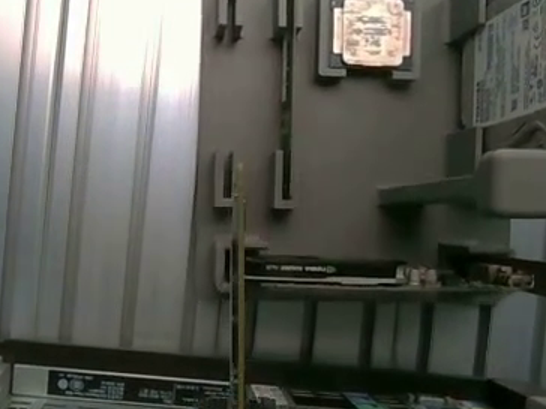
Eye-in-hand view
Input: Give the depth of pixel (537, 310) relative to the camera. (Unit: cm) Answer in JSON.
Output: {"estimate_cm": 42.7}
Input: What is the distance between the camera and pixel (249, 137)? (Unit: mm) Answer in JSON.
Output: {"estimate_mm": 376}
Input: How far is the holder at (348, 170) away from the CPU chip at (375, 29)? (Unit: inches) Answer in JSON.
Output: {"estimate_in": 3.4}
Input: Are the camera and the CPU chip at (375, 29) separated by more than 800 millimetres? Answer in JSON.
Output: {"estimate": false}
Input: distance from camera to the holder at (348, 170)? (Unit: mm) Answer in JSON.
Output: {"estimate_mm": 386}
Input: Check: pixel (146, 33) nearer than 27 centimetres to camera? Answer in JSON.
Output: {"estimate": false}
